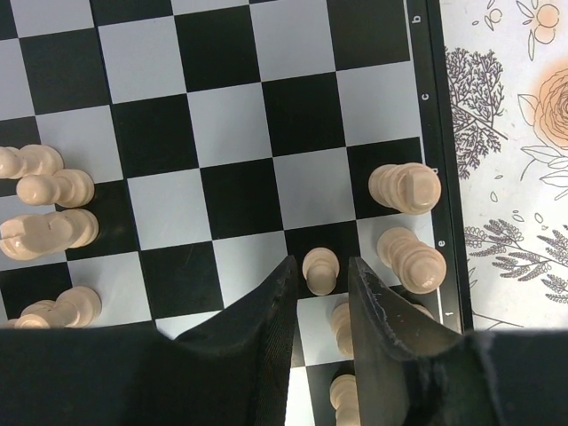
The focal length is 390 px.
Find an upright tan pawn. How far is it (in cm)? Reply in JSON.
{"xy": [321, 269], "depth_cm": 15.7}
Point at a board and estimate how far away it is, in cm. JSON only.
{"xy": [221, 124], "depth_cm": 16.2}
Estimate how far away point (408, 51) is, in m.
0.160
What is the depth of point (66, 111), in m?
0.160
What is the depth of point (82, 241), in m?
0.157
